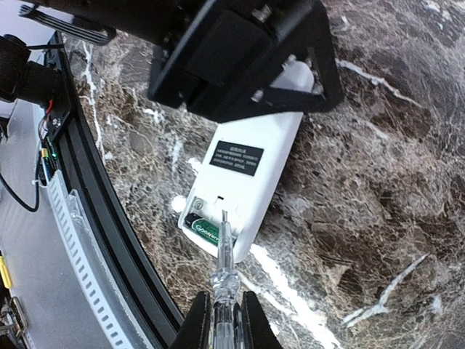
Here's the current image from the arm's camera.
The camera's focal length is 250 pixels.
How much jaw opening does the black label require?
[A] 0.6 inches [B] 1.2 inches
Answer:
[A]
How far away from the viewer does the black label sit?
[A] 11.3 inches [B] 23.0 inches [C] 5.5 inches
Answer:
[C]
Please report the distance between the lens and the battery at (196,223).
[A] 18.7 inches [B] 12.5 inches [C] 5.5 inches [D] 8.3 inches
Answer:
[C]
